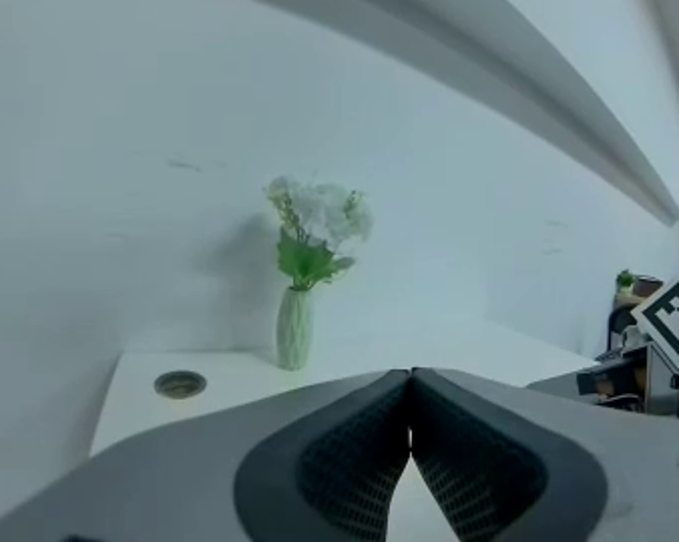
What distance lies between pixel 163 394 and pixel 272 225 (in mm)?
291

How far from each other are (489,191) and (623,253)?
4.871 ft

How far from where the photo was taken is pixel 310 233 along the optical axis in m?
0.35

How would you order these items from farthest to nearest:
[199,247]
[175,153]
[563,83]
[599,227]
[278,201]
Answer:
[599,227] → [563,83] → [199,247] → [175,153] → [278,201]

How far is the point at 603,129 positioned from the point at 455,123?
87.1cm

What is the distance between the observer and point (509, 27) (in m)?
0.48

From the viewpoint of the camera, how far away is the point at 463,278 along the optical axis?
2.372 feet

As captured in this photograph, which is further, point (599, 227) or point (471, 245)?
point (599, 227)

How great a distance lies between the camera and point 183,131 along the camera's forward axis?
41.8cm

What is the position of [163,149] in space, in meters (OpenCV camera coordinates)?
(-0.267, -0.167, 0.414)

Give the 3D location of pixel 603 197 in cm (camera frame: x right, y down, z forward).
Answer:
(126.2, -31.4, 107.7)

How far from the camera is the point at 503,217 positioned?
74.8 cm

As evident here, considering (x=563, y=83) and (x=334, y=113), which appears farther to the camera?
(x=563, y=83)

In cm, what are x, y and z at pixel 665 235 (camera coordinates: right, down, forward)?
(347.8, -21.3, 209.3)

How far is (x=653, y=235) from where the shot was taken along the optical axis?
1746 millimetres

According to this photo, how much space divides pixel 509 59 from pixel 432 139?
0.39 m

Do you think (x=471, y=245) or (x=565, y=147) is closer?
(x=471, y=245)

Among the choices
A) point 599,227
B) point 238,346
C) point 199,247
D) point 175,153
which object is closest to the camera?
point 175,153

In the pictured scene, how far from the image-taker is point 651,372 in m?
0.16

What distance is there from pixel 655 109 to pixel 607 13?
0.97 meters

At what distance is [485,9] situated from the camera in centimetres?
44.5

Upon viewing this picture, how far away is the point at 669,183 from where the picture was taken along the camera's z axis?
137.3 cm

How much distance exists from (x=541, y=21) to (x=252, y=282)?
2.783ft
